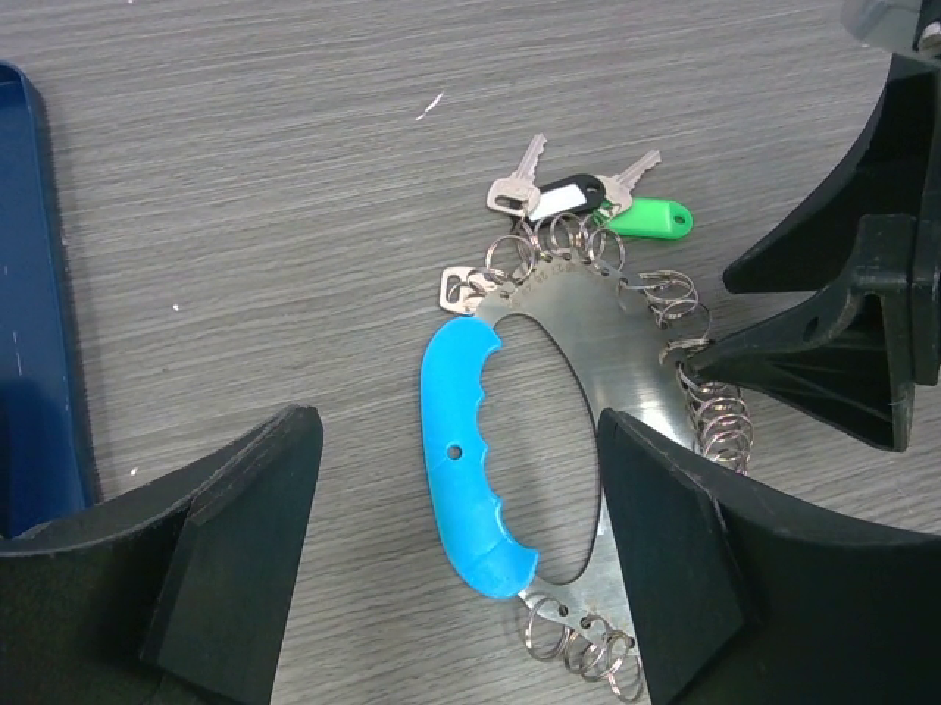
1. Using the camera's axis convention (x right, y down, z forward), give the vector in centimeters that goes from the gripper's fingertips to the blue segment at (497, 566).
(1.3, 6.3, 7.3)
